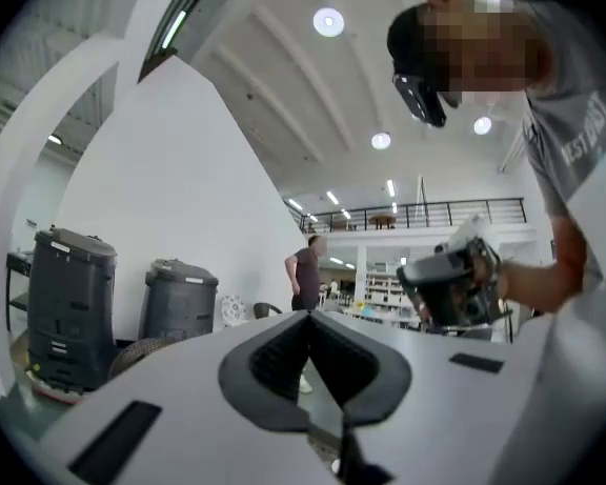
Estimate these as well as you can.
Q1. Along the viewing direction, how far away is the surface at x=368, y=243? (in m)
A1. Around 4.709 m.

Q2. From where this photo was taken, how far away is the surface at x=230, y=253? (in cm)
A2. Maybe 215.5 cm.

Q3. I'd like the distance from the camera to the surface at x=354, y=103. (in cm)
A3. Close to 385.0 cm.

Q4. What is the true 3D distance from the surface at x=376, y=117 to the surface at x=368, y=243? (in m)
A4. 4.214 m

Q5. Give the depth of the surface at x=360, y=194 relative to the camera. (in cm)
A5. 743.0 cm, roughly.

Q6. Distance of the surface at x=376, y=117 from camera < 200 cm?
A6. no

